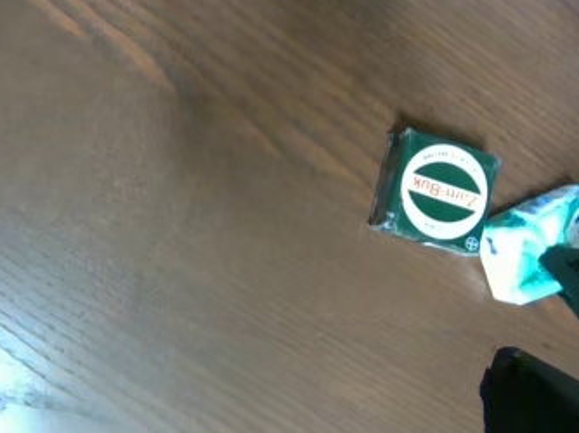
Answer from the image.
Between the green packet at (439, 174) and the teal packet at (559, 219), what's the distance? around 0.080 m
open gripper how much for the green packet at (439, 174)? around 0.064 m
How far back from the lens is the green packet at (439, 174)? around 0.332 m
